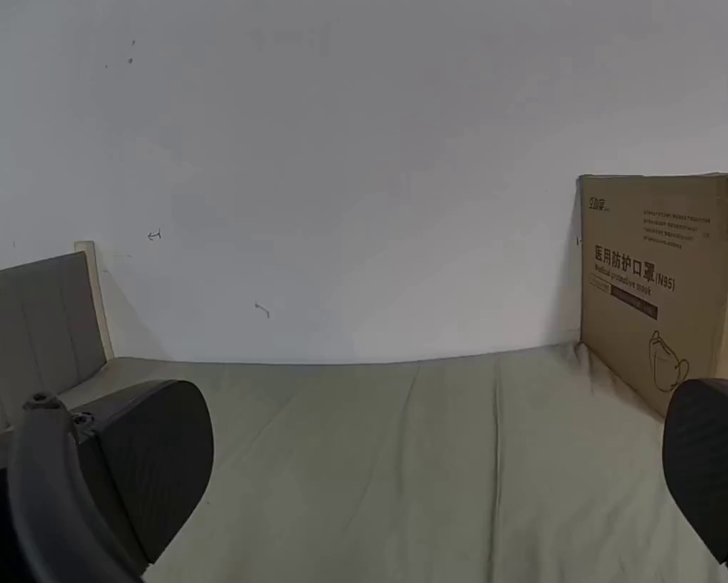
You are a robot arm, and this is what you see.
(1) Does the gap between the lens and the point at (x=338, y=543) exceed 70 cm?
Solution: no
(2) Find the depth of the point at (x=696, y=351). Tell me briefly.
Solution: Maybe 56.7 cm.
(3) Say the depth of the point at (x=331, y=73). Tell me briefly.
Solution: About 98.7 cm from the camera.
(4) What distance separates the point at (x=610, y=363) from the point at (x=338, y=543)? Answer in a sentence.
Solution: I get 78.8 cm.
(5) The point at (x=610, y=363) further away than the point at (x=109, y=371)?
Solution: no
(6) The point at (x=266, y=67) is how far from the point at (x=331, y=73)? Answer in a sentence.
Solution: I get 18.9 cm.
